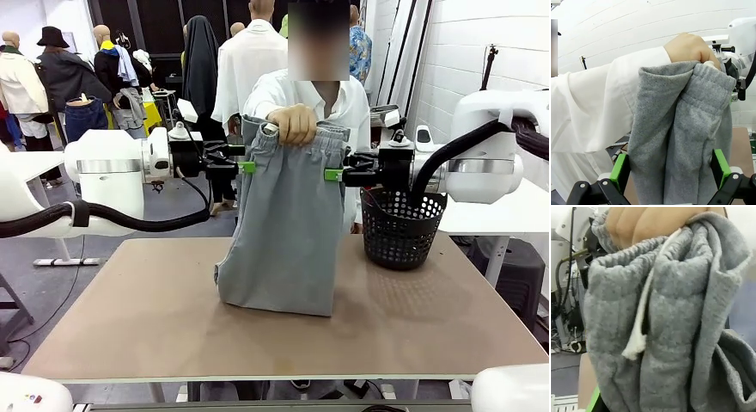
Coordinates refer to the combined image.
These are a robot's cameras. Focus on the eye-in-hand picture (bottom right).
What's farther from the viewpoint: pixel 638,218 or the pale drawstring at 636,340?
Pixel 638,218.

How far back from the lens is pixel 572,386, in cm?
200.6 centimeters.

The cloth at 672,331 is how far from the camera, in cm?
9.2 centimeters.

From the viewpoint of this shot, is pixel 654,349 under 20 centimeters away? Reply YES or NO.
YES.

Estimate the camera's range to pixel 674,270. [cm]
8.7 centimeters.

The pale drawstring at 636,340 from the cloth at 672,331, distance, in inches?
0.6 inches.

